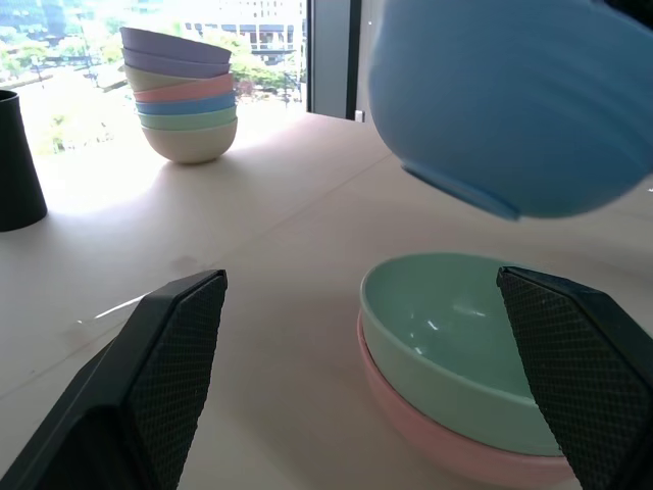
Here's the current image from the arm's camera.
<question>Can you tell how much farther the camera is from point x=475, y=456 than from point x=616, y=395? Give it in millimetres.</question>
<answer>96</answer>
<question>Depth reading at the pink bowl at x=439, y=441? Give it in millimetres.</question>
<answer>165</answer>
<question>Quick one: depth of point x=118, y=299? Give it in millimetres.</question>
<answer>304</answer>
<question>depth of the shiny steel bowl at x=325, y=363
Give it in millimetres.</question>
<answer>no shiny steel bowl visible</answer>
